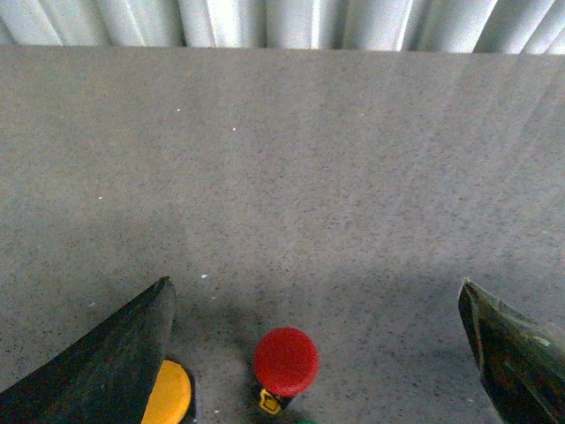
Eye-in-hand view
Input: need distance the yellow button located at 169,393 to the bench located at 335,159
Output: 30.2 centimeters.
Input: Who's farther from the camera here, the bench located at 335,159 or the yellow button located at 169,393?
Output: The bench.
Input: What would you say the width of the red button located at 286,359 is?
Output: 3.7 centimeters.
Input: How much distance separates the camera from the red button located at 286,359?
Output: 19.8 centimeters.
